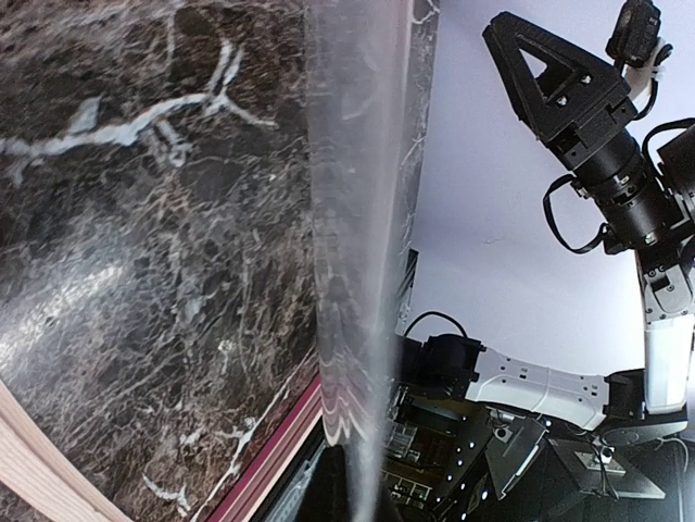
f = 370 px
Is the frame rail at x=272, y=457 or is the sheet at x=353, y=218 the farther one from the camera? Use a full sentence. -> Given the frame rail at x=272, y=457 and the sheet at x=353, y=218, the farther one from the lens is the frame rail.
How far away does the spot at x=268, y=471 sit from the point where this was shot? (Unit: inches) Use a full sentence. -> The distance between the lens and the spot at x=268, y=471 is 10.2 inches.
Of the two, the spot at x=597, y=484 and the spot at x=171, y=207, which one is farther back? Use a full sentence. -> Between the spot at x=597, y=484 and the spot at x=171, y=207, the greater distance from the camera belongs to the spot at x=597, y=484.
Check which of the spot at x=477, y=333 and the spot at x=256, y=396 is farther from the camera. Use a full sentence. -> As for the spot at x=477, y=333 and the spot at x=256, y=396, the farther away is the spot at x=477, y=333.
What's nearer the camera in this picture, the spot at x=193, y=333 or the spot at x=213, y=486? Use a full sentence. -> Of the spot at x=193, y=333 and the spot at x=213, y=486, the shallower in depth is the spot at x=193, y=333.
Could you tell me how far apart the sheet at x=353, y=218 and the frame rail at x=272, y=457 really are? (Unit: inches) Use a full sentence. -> The actual distance between the sheet at x=353, y=218 and the frame rail at x=272, y=457 is close to 7.8 inches.
